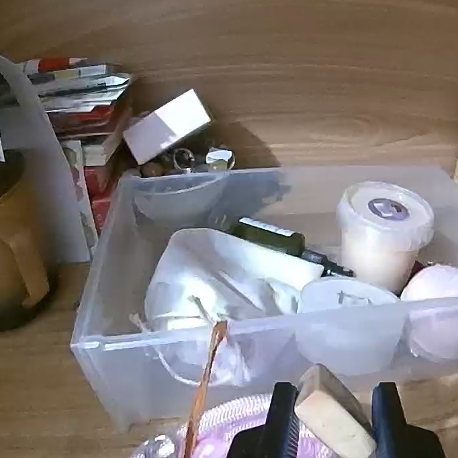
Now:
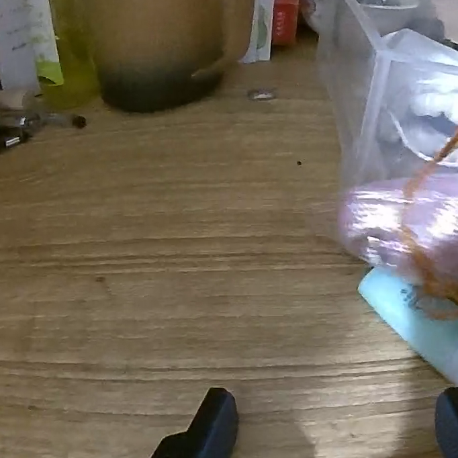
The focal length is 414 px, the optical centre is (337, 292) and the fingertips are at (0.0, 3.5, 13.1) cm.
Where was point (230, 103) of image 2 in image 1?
[58, 319]
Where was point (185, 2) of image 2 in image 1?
out of view
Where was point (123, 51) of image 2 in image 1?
out of view
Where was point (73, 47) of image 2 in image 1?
out of view
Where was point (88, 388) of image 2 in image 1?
out of view
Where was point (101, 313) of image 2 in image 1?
out of view
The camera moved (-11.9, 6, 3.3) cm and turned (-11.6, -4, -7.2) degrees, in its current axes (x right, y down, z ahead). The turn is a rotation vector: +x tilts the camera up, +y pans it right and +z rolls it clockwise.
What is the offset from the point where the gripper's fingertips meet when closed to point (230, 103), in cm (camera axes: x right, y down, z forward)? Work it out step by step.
Match in image 1: (58, 319)
Lens distortion: too large to triangulate
Depth ≈ 23.6 cm
Right of the camera ≈ -6.8 cm
Down from the camera ≈ -12.0 cm
Offset = (right, down, depth) - fingertips = (-6.8, -12.0, 23.6) - (0.0, 3.5, 13.1) = (-6.8, -15.5, 10.5) cm
Between the fingers? no
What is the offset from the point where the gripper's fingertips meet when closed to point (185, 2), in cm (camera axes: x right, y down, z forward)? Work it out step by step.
Match in image 1: out of view, so can't triangulate
Depth ≈ 16.7 cm
Right of the camera ≈ -8.0 cm
Down from the camera ≈ -15.3 cm
Offset = (right, down, depth) - fingertips = (-8.0, -15.3, 16.7) - (0.0, 3.5, 13.1) = (-8.0, -18.8, 3.6) cm
Between the fingers? no
